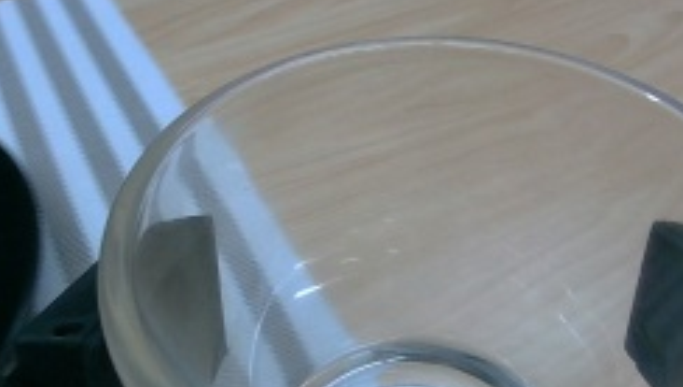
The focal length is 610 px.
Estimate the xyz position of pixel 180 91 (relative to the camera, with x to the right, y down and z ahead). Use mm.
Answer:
(-75, -48, 294)

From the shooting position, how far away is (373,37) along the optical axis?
12.82 inches

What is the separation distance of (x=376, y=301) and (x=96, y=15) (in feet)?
0.91

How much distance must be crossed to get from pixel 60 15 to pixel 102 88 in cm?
8.0

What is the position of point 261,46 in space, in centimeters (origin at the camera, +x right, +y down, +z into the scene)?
(-4.1, -7.5, 32.1)

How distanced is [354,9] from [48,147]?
0.575 feet

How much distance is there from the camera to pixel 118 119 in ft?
0.91

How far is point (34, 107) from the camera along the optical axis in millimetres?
284

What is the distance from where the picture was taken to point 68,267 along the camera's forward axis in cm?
21.7

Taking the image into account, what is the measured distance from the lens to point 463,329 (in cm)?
13.5

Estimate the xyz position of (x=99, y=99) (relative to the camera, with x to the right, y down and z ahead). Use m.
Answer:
(-0.111, -0.043, 0.288)

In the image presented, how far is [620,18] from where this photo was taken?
1.104 feet

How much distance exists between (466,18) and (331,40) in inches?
3.02

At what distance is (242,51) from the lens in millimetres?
317

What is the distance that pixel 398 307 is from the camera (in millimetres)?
136

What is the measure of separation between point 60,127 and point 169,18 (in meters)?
0.10

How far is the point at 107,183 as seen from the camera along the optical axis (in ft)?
0.81
